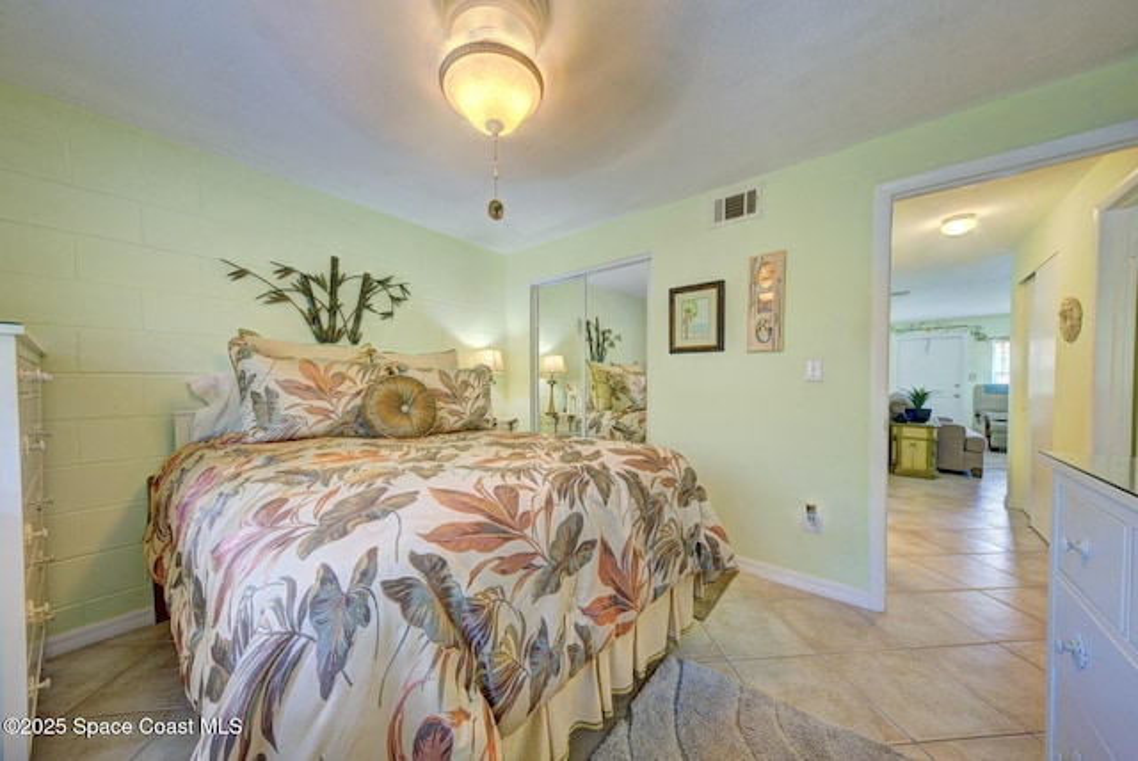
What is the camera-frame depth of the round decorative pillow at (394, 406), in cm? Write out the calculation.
Edge pixels: (360, 407), (437, 407)
Real span across the view ≈ 35.7 cm
Span in the image = 437 - 360 = 77 px
Focal length ≈ 390 px
Depth = focal length × real span / span in the image = 390 × 35.7 / 77 = 180.8 cm
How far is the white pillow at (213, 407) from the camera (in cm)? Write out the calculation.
Edge pixels: (215, 372), (215, 436)
Real span across the view ≈ 31.2 cm
Span in the image = 436 - 372 = 64 px
Depth = focal length × real span / span in the image = 390 × 31.2 / 64 = 190.1 cm
